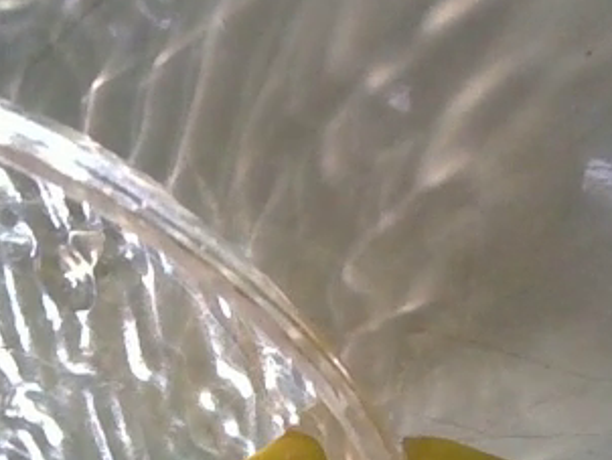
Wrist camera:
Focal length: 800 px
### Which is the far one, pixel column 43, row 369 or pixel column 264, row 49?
Pixel column 43, row 369, it's more distant.

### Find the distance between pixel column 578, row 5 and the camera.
60 millimeters from the camera.

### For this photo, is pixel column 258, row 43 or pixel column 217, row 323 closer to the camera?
That would be pixel column 258, row 43.

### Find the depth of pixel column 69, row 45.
Roughly 67 millimeters from the viewpoint.

